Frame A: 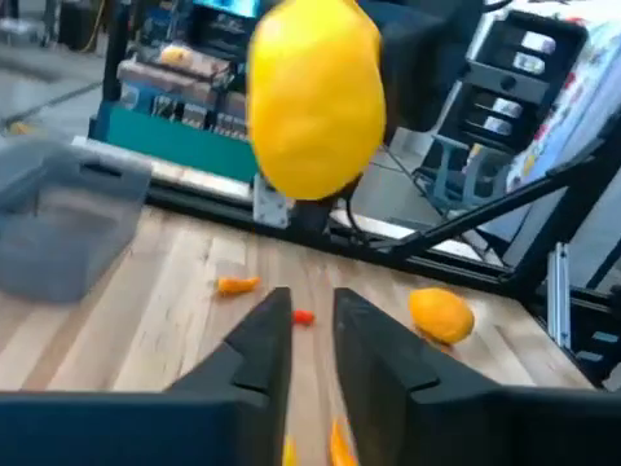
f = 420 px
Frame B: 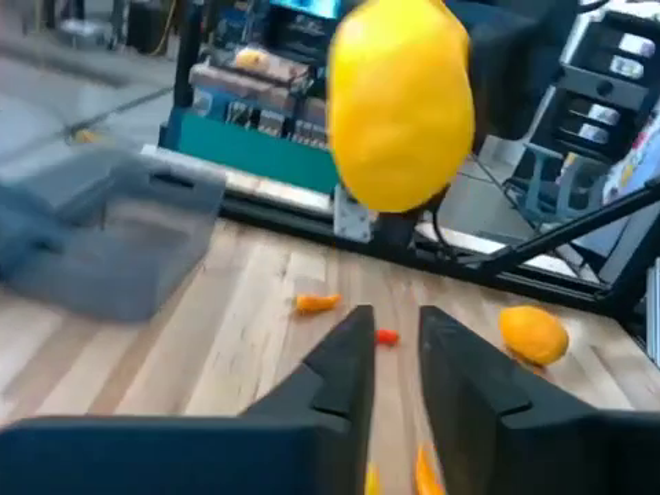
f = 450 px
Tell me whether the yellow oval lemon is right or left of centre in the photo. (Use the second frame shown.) right
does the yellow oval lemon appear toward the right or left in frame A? right
